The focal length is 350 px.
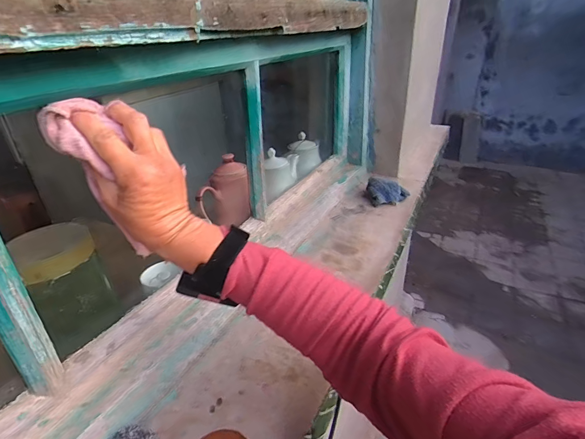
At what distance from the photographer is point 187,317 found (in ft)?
1.575

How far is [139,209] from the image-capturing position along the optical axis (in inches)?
12.35

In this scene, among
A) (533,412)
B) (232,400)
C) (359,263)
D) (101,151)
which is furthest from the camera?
(359,263)

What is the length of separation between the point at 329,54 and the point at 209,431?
0.811 m

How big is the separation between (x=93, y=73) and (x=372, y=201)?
0.675 m

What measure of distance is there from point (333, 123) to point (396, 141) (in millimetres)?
191

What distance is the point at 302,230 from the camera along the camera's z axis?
0.721 meters

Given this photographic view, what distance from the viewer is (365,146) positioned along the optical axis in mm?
1002

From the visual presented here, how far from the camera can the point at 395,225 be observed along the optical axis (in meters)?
0.776

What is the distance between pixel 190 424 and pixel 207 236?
223 mm

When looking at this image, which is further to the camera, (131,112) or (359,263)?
(359,263)

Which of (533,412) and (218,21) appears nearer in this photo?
(533,412)

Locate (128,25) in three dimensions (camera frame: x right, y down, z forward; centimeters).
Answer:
(-13.4, -15.9, 29.0)

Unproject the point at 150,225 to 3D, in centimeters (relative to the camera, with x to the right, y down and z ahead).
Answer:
(-12.9, 0.5, 32.1)

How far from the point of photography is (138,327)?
1.414 ft

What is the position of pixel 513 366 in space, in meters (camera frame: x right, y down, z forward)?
(1.184, 0.789, 1.891)

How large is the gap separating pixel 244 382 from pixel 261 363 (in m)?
0.034

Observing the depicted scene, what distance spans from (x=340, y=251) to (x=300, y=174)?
294mm

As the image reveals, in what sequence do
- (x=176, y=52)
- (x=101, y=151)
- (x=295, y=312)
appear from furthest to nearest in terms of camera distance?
(x=176, y=52), (x=295, y=312), (x=101, y=151)

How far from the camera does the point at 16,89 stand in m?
0.265

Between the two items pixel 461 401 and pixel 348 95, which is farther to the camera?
pixel 348 95

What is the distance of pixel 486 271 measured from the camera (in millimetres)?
2569

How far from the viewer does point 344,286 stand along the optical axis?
1.158ft
